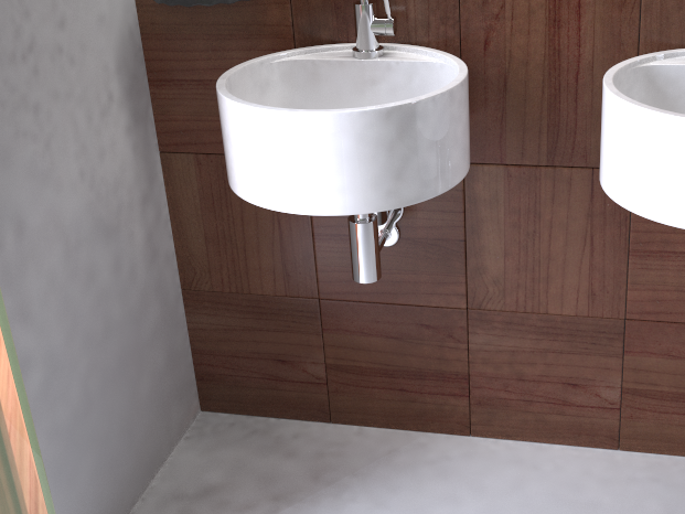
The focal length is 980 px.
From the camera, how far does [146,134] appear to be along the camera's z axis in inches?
77.5

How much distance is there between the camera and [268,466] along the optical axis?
2101 mm

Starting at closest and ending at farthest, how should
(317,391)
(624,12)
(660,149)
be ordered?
(660,149) → (624,12) → (317,391)

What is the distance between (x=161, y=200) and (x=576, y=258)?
85cm

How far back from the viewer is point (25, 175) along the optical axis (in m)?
1.60

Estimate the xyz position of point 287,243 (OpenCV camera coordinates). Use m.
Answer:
(-0.11, -0.03, 2.04)

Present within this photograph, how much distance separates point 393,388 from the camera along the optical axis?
2.12m

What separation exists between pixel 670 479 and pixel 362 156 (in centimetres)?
99

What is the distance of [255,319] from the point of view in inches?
84.4

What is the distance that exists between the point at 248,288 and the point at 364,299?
0.26m

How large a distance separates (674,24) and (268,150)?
73 centimetres

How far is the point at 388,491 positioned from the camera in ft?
6.53

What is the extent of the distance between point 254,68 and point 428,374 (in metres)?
0.76

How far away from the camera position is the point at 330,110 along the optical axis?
1.43 meters

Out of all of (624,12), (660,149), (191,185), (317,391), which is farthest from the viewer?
(317,391)

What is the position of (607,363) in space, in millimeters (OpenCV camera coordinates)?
(535, 216, 1952)

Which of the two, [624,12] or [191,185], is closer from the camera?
[624,12]

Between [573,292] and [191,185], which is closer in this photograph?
[573,292]

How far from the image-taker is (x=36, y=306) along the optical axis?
1.65 meters

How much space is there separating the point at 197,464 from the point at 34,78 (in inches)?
36.0

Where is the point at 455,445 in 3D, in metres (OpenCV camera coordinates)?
(0.24, 0.40, 2.11)

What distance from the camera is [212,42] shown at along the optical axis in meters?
1.88
